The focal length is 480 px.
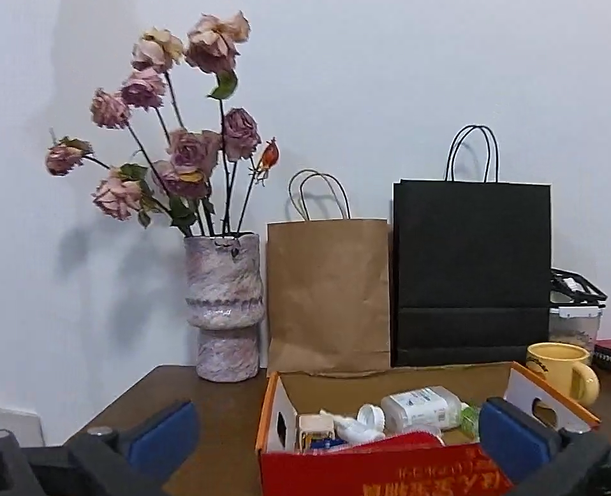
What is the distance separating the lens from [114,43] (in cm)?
85.7

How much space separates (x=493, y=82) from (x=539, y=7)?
0.208m

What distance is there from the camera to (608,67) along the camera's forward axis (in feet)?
2.500

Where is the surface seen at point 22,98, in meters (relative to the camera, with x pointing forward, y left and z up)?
(0.883, 0.627, 0.340)

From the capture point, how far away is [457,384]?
23.25 inches

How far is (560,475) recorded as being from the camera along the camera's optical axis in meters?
0.070

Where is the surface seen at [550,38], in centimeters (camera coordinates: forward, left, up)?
(77.3, -46.4, 41.9)

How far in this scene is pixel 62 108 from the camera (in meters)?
0.875

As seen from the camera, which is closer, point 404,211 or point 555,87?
point 404,211

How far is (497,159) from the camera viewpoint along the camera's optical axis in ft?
2.621

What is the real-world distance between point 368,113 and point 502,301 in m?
0.398

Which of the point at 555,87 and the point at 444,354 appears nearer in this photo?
the point at 444,354

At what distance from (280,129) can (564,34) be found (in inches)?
23.23

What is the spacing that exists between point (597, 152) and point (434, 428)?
634 millimetres

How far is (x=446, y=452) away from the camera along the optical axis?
14.41 inches

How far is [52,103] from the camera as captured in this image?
0.876m

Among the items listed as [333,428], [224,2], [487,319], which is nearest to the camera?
[333,428]

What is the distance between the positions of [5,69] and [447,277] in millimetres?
1040

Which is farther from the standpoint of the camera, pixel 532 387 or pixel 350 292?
pixel 350 292

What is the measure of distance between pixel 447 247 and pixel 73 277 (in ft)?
2.358

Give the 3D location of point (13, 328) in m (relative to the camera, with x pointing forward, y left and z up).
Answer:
(0.914, 0.659, -0.164)

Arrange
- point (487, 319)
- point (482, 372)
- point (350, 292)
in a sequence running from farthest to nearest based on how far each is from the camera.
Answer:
1. point (350, 292)
2. point (487, 319)
3. point (482, 372)

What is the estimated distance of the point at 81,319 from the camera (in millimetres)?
894
